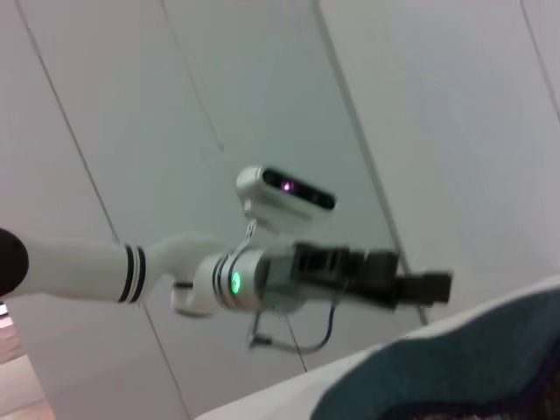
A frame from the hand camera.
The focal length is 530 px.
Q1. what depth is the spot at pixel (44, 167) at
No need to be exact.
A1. 151 centimeters.

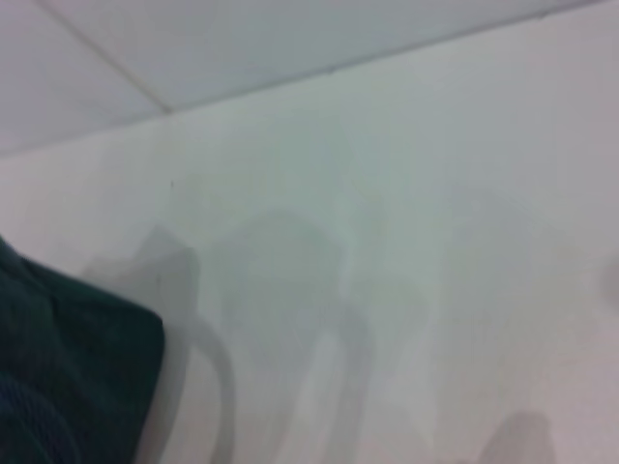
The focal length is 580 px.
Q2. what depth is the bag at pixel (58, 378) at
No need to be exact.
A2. 27 centimeters.

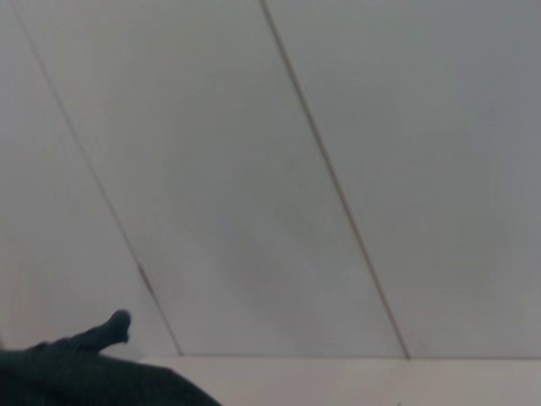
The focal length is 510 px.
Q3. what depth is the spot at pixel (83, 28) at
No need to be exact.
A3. 58 centimeters.

